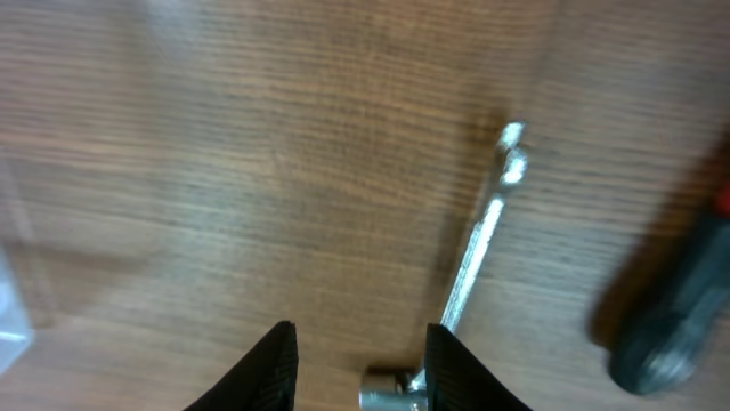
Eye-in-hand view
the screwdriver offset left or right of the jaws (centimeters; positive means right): 10.2
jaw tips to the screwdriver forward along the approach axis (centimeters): 2.3
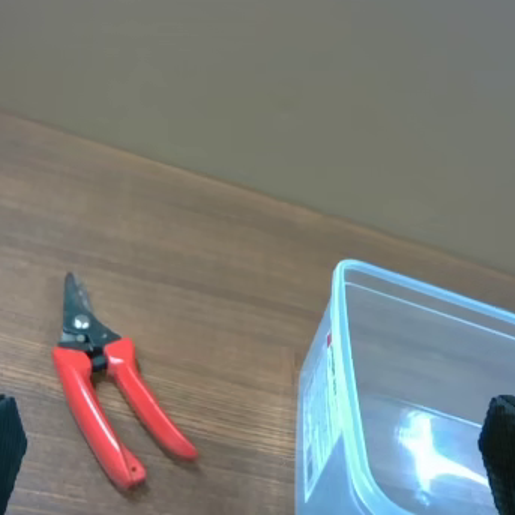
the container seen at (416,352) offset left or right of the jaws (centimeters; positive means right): 11.5
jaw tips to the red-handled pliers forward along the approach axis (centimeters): 17.7
